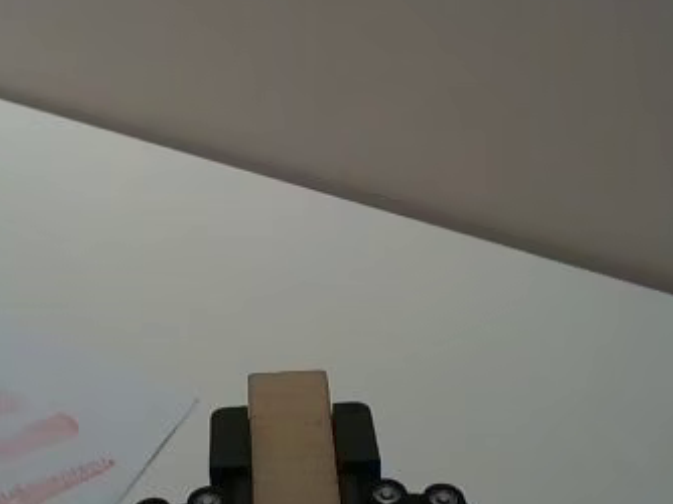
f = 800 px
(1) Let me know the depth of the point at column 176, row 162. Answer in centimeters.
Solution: 41.9
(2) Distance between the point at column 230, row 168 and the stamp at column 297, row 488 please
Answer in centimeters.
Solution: 28.6
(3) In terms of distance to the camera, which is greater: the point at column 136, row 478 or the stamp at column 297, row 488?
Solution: point at column 136, row 478
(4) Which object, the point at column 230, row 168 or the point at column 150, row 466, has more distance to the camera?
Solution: point at column 230, row 168
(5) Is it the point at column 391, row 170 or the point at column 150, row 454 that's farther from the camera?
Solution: point at column 391, row 170
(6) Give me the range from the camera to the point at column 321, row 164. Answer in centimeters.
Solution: 40.3
